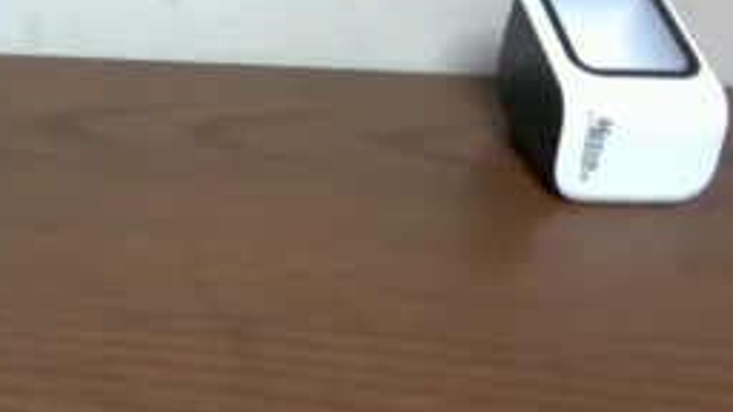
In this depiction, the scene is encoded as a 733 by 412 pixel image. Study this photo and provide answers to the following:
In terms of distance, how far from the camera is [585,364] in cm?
40.2

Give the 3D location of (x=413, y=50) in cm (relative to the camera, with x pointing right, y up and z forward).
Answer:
(2.7, 10.1, 62.3)

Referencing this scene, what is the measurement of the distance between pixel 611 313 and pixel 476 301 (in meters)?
0.059

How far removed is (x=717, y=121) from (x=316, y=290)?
227mm

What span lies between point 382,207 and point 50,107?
19.9cm

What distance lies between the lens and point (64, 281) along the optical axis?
38.3 centimetres

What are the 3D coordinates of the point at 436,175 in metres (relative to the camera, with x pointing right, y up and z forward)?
(0.035, 0.016, 0.519)

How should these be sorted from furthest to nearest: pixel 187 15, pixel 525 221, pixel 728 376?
pixel 187 15
pixel 525 221
pixel 728 376

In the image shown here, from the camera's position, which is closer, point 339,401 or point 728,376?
point 339,401

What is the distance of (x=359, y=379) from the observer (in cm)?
36.7

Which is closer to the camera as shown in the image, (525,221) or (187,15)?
(525,221)

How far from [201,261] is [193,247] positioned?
0.037 feet

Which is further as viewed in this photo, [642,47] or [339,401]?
[642,47]

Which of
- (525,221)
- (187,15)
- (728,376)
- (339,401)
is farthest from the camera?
(187,15)

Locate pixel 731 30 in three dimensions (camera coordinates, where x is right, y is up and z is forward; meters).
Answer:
(0.229, 0.114, 0.667)

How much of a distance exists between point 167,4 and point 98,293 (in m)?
0.248

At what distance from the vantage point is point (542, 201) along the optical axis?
51.6 centimetres

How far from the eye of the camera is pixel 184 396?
0.339 metres

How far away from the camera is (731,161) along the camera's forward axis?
595 millimetres

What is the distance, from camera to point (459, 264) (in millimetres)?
450

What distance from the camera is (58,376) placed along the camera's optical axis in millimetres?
333

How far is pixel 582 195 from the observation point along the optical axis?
51.3 centimetres

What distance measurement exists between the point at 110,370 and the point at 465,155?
10.48 inches
